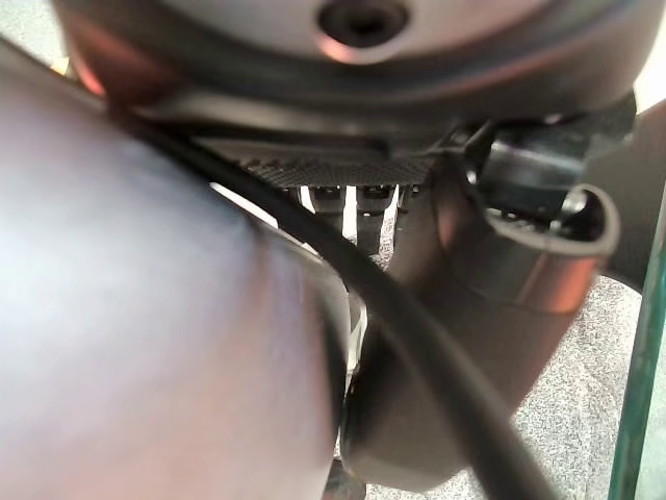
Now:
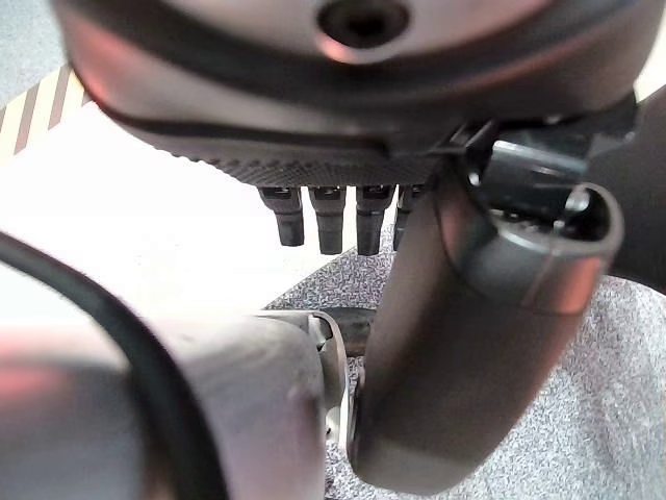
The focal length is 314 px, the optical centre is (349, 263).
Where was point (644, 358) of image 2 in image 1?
[619, 357]
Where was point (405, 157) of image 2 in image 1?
on the gripper
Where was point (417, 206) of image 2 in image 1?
on the gripper
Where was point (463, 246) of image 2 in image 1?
on the gripper
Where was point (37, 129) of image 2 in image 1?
hidden
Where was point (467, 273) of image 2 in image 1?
on the gripper
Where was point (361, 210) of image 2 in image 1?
on the gripper
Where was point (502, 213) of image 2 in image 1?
on the gripper
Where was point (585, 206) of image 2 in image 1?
on the gripper
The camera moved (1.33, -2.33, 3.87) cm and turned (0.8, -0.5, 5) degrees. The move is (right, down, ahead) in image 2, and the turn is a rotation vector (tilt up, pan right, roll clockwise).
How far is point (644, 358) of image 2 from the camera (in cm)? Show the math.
Same point in image 1: (619, 357)
Lens distortion: small
With the camera's turn undone = (619, 357) rotated by (-0.8, 0.5, -5) degrees = (632, 338)
Shift in y = 338 - 358 = -20 px
Pixels from centre = 338 - 263 = 75 px
Depth = (focal length * move down - pixels from centre * move ahead) / shift = (314 * (-2.33) - 75 * 3.87) / (-20) = (-731.62 - 290.25) / (-20) = -1021.87 / (-20) = 51.1 cm
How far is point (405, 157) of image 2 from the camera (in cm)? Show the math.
Same point in image 1: it moves with the camera, so can't triangulate
Estimated depth: about 6.2 cm
